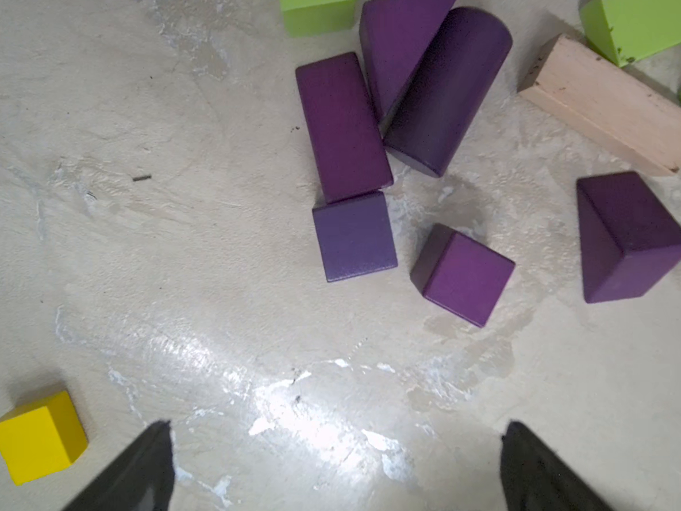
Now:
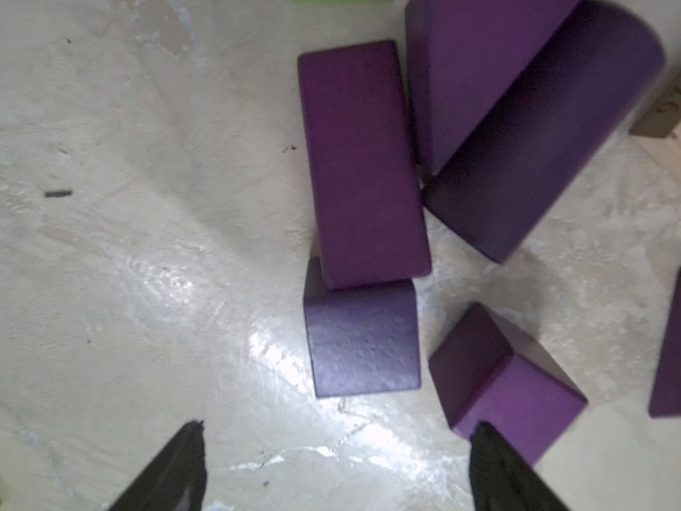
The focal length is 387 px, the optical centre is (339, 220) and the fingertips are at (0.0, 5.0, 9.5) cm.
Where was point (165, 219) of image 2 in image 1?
[214, 188]
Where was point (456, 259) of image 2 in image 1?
[418, 193]
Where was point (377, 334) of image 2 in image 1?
[360, 227]
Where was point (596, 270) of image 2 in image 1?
[517, 190]
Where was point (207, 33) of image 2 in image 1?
[237, 62]
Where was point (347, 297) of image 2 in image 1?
[338, 204]
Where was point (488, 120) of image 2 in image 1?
[414, 84]
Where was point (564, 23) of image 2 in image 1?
[445, 20]
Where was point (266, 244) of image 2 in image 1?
[284, 198]
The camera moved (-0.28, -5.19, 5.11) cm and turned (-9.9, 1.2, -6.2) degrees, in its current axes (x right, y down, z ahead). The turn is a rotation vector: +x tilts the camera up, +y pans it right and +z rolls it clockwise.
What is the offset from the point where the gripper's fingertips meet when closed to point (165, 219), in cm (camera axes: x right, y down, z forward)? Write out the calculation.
Match in image 1: (214, 188)
Lens distortion: small
With the camera's turn undone = (214, 188) rotated by (9.9, -1.2, 6.2) degrees = (209, 104)
Parallax in y = 104 - 219 = -115 px
Pixels from centre = 104 - 220 = -116 px
Depth = (focal length * move down - pixels from centre * move ahead) / parallax = (387 * (-5.19) - (-116) * 5.11) / (-115) = (-2008.53 - (-592.76)) / (-115) = -1415.77 / (-115) = 12.3 cm
Right of the camera = (x - centre x) * depth / focal length = (165 - 339) * 12.3 / 387 = -5.5 cm
Down from the camera = (y - centre y) * depth / focal length = (219 - 220) * 12.3 / 387 = 0.0 cm
From the fingertips = (right, down, depth) - fingertips = (-5.5, 0.0, 12.3) - (0.0, 5.0, 9.5) = (-5.5, -5.0, 2.8) cm
Is that point where the fingertips would close? no
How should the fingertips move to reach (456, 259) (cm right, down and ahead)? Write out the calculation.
Match in image 1: (418, 193)
Lens distortion: small
With the camera's turn undone = (418, 193) rotated by (9.9, -1.2, 6.2) degrees = (418, 133)
Parallax in y = 133 - 259 = -126 px
Pixels from centre = 133 - 220 = -87 px
Depth = (focal length * move down - pixels from centre * move ahead) / parallax = (387 * (-5.19) - (-87) * 5.11) / (-126) = (-2008.53 - (-444.57)) / (-126) = -1563.96 / (-126) = 12.4 cm
Right of the camera = (x - centre x) * depth / focal length = (456 - 339) * 12.4 / 387 = 3.7 cm
Down from the camera = (y - centre y) * depth / focal length = (259 - 220) * 12.4 / 387 = 1.2 cm
From the fingertips = (right, down, depth) - fingertips = (3.7, 1.2, 12.4) - (0.0, 5.0, 9.5) = (3.7, -3.8, 2.9) cm
Is that point where the fingertips would close? no
